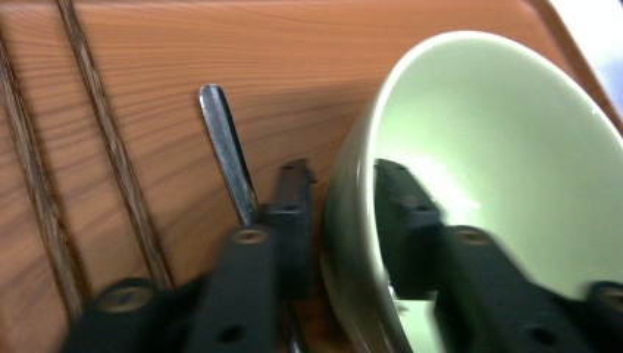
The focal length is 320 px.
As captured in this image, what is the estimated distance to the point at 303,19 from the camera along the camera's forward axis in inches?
6.23

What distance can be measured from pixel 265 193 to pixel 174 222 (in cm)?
3.4

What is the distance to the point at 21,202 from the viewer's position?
0.092 metres

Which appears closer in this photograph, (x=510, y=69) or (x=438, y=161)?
(x=510, y=69)

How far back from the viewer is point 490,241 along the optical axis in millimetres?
69

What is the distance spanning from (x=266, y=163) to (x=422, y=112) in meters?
0.065

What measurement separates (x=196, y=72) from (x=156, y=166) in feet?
0.138

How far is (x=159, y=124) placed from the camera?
0.376ft

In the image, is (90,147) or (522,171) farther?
(522,171)

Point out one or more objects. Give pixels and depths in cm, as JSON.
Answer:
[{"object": "spoon", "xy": [228, 155], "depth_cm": 12.1}]

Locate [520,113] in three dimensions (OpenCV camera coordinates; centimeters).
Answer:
(7.8, -2.3, 11.8)

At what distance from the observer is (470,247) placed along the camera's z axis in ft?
0.221

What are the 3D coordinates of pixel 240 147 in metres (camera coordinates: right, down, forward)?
(-0.028, -0.011, 0.123)

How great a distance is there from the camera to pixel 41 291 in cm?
8.8

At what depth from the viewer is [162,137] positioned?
114 millimetres

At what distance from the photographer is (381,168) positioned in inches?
3.70

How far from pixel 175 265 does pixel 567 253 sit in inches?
5.53

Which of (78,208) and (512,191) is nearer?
(78,208)
